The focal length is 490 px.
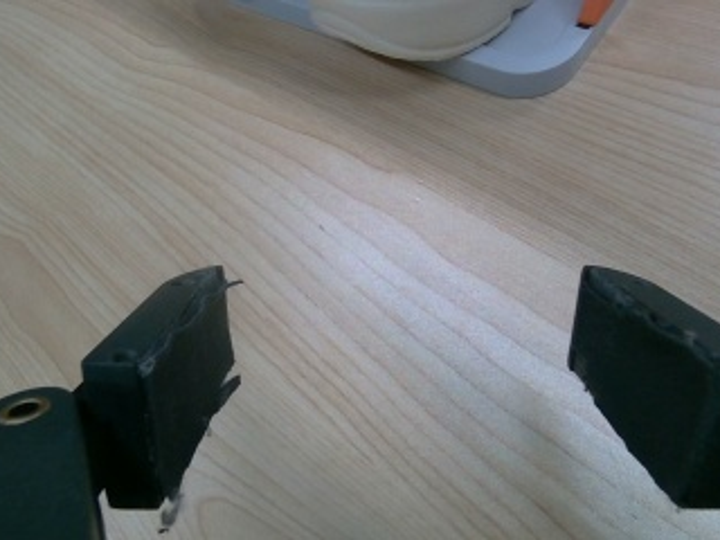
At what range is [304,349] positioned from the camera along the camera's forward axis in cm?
16.6

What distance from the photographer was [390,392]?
153mm

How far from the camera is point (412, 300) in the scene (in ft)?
0.54

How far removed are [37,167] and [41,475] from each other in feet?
0.78

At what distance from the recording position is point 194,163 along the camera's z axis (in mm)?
217

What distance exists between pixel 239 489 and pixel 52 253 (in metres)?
0.14

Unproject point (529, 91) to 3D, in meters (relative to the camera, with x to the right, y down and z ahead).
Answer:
(0.065, -0.068, 0.185)

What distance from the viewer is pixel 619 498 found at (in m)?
0.13

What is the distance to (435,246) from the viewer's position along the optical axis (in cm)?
17.1

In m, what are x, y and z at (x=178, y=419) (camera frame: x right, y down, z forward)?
(-0.028, 0.023, 0.075)

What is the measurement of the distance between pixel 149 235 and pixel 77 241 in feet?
0.12

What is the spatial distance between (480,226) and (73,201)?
18.4 centimetres

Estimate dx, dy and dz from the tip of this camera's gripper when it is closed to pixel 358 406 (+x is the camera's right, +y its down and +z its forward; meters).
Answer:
(-0.009, 0.036, 0.041)

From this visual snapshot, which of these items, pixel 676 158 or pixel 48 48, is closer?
pixel 676 158

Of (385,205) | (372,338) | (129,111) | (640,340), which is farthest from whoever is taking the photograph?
(129,111)

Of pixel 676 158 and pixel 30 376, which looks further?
pixel 30 376

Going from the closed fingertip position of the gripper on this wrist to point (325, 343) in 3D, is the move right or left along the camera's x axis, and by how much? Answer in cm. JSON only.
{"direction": "left", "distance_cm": 2.1}

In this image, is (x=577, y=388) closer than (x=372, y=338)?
Yes

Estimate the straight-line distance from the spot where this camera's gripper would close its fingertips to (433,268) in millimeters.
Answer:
58

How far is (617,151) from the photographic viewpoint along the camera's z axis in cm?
17.0

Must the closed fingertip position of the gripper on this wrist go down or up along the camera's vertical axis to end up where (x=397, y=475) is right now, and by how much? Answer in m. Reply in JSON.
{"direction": "down", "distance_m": 0.054}

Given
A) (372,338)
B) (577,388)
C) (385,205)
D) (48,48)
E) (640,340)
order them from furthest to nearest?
(48,48) > (385,205) > (372,338) > (577,388) > (640,340)

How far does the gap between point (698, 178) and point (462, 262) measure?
0.08 meters

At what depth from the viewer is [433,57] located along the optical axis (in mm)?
184

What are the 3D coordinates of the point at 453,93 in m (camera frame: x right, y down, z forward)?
(0.038, -0.072, 0.199)

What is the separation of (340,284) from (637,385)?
10.8 centimetres

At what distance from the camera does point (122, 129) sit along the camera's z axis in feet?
0.78
